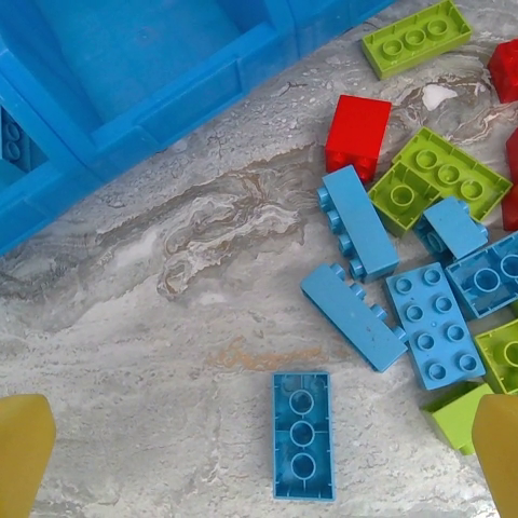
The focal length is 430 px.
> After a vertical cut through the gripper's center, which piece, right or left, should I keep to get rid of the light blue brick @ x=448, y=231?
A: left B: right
A
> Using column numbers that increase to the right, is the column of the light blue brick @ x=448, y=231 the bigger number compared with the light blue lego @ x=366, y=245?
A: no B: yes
B
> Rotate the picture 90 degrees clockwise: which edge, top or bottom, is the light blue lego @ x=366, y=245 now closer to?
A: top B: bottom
B
